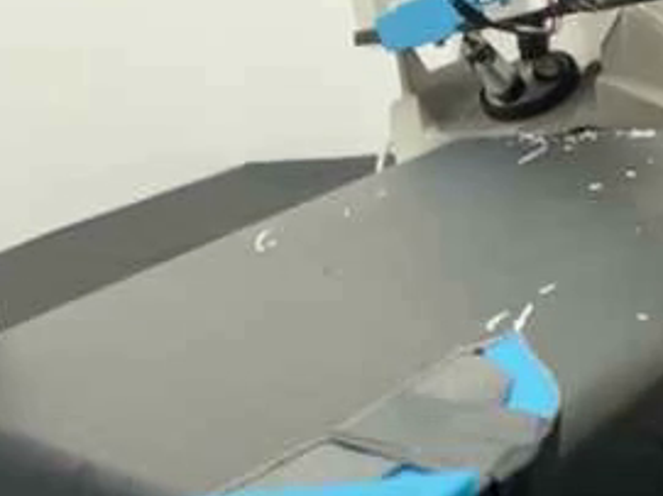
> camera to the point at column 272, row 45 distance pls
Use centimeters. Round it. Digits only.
124
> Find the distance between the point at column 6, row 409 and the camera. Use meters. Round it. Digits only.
0.35
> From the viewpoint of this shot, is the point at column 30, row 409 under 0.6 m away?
yes
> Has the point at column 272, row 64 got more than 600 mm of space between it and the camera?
yes
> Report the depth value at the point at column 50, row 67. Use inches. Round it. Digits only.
48
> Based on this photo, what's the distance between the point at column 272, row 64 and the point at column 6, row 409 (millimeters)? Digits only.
937
